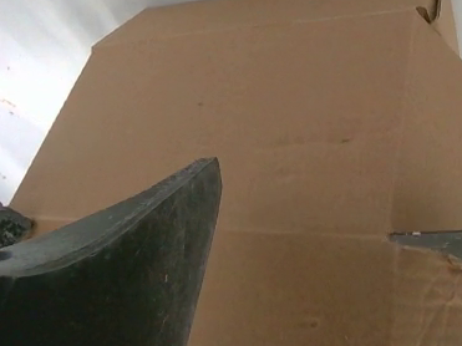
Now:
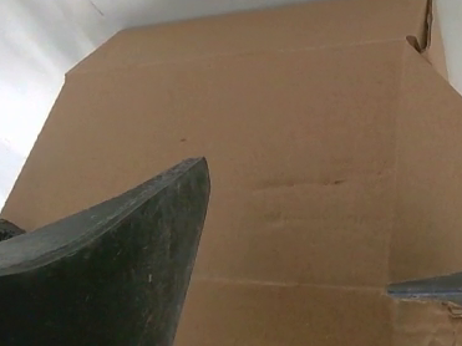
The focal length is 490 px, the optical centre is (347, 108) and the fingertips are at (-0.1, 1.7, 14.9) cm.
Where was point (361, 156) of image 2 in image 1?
[369, 116]
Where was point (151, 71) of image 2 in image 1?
[173, 44]
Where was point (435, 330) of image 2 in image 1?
[434, 279]
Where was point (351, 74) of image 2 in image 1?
[363, 42]
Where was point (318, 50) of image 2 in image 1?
[332, 21]
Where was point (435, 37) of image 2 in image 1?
[445, 11]
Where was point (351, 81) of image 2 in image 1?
[363, 49]
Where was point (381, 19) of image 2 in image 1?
out of view
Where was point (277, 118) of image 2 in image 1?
[292, 84]
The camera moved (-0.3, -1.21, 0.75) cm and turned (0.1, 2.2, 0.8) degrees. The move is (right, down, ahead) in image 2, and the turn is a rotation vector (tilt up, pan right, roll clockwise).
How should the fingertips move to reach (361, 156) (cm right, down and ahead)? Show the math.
Same point in image 1: (369, 116)
Lens distortion: small
With the camera's turn undone = (369, 116) rotated by (-0.1, -2.2, -0.8) degrees = (350, 117)
Disparity in y = 117 - 156 = -39 px
Pixels from centre = 117 - 108 = 9 px
Depth = (focal length * move down - pixels from centre * move ahead) / disparity = (490 * (-1.21) - 9 * 0.75) / (-39) = (-592.9 - 6.75) / (-39) = -599.65 / (-39) = 15.4 cm
Right of the camera = (x - centre x) * depth / focal length = (361 - 347) * 15.4 / 490 = 0.4 cm
Down from the camera = (y - centre y) * depth / focal length = (156 - 108) * 15.4 / 490 = 1.5 cm
Offset = (right, down, depth) - fingertips = (0.4, 1.5, 15.4) - (-0.1, 1.7, 14.9) = (0.5, -0.2, 0.5) cm
If I closed now, would that point be between the fingertips? yes
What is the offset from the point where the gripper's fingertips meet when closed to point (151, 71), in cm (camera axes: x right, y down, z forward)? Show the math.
Same point in image 1: (173, 44)
Lens distortion: small
With the camera's turn undone = (173, 44) rotated by (-0.1, -2.2, -0.8) degrees = (151, 47)
Disparity in y = 47 - 71 = -24 px
Pixels from centre = 47 - 108 = -61 px
Depth = (focal length * move down - pixels from centre * move ahead) / disparity = (490 * (-1.21) - (-61) * 0.75) / (-24) = (-592.9 - (-45.75)) / (-24) = -547.15 / (-24) = 22.8 cm
Right of the camera = (x - centre x) * depth / focal length = (151 - 347) * 22.8 / 490 = -9.1 cm
Down from the camera = (y - centre y) * depth / focal length = (71 - 108) * 22.8 / 490 = -1.7 cm
Offset = (right, down, depth) - fingertips = (-9.1, -1.7, 22.8) - (-0.1, 1.7, 14.9) = (-9.0, -3.4, 7.9) cm
If I closed now, would that point be between the fingertips? no
